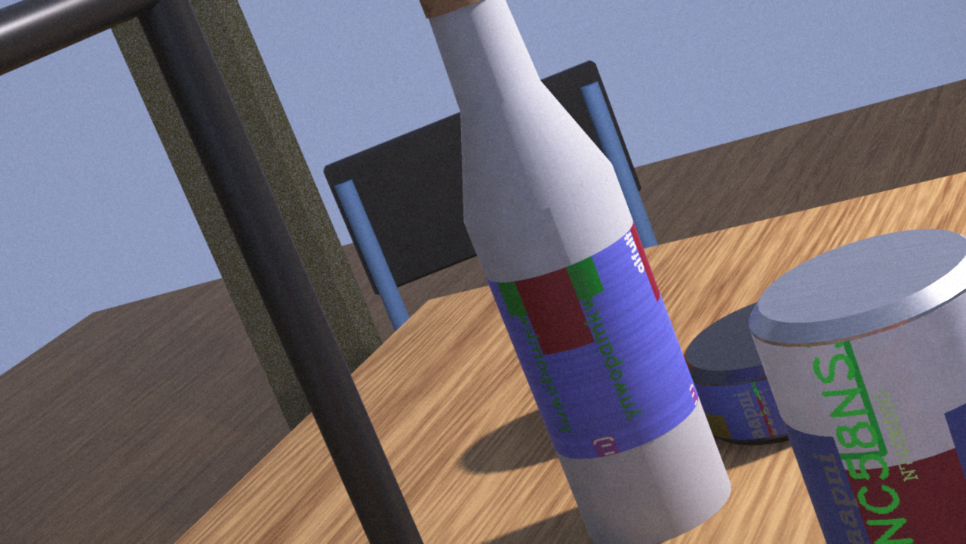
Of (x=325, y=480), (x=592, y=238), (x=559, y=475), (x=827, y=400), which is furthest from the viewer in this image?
(x=325, y=480)

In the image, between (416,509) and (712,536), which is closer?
(712,536)

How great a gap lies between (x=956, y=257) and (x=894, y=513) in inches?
2.72

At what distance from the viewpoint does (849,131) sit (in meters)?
4.749

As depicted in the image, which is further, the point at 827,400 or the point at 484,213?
the point at 484,213

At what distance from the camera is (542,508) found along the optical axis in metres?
0.668

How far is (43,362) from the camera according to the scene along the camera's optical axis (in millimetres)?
6039

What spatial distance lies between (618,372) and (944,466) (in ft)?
0.620

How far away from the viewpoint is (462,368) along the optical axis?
890 mm

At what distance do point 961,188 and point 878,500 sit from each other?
1.583 feet

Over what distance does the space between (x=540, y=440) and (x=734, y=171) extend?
416.1 cm

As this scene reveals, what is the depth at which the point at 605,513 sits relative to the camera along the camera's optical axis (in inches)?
23.65

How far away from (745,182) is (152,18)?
13.993 feet

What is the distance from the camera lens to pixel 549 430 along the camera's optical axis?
1.987 ft

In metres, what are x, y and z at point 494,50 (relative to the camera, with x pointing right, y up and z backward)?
(0.004, 0.080, -0.563)

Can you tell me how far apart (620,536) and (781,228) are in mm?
355

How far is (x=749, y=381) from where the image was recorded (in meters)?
0.630

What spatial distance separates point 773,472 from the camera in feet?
2.023

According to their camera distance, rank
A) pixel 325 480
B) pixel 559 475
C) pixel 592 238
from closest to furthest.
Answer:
pixel 592 238
pixel 559 475
pixel 325 480

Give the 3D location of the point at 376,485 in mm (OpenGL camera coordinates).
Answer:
(-35, -71, -519)

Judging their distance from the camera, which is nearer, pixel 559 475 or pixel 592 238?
pixel 592 238

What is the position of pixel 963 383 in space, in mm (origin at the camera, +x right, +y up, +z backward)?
(123, -28, -400)

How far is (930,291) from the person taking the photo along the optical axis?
1.302 ft
